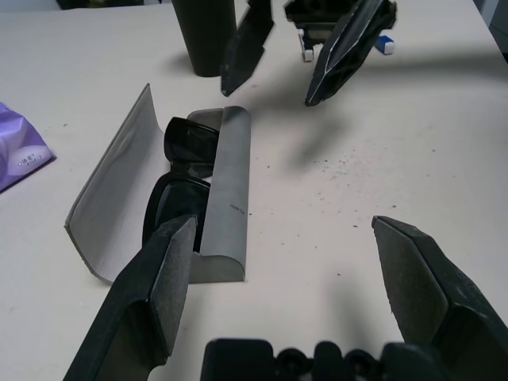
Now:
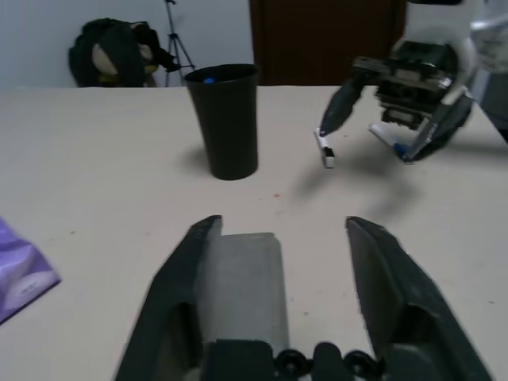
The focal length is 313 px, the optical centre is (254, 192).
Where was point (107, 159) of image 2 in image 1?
[96, 68]
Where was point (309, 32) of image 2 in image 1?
out of view
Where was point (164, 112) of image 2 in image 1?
[152, 26]
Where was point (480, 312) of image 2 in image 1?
[422, 159]
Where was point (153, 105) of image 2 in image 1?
[141, 21]
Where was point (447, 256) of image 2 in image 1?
[404, 122]
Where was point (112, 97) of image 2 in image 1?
[99, 16]
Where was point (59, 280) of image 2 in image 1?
[54, 157]
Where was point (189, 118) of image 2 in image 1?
[176, 30]
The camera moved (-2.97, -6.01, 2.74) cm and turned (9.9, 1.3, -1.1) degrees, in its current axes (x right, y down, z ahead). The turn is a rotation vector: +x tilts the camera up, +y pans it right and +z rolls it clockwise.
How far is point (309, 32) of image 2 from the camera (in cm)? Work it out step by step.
In image 1: out of view, so can't triangulate
Depth by eye ≈ 201.7 cm
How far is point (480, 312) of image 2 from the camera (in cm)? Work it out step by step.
In image 1: (422, 159)
Lens distortion: small
Without the rotation = (422, 159) rotated by (-9.9, -1.3, 1.1) degrees = (413, 216)
Disparity in y = 216 - 312 = -96 px
Pixels from centre = 216 - 192 = 24 px
Depth = (focal length · move down - pixels from centre · move ahead) / disparity = (313 · (-6.01) - 24 · 2.74) / (-96) = (-1881.13 - 65.76) / (-96) = -1946.89 / (-96) = 20.3 cm
